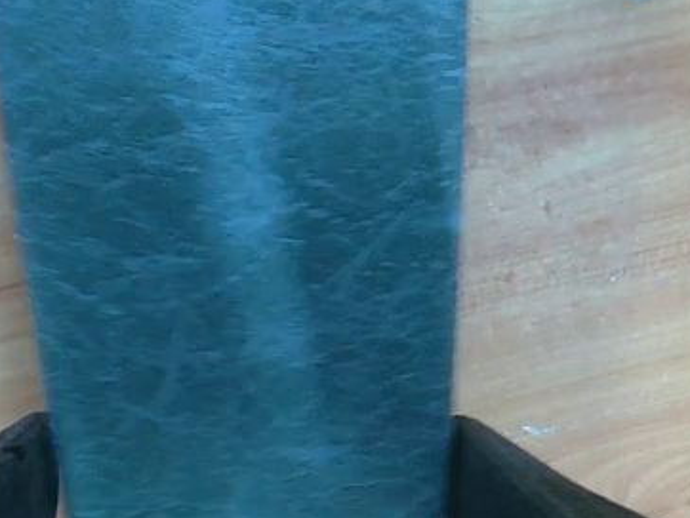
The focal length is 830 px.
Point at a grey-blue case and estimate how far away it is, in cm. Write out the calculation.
Pixel: (244, 309)
Opposite edges: (35, 324), (456, 324)
Span in the image = 456 - 35 = 421 px
True span ≈ 6.4 cm
Distance = focal length · true span / span in the image = 830 · 6.4 / 421 = 12.6 cm
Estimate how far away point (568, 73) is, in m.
0.145
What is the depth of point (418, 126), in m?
0.114
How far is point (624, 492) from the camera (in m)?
0.178
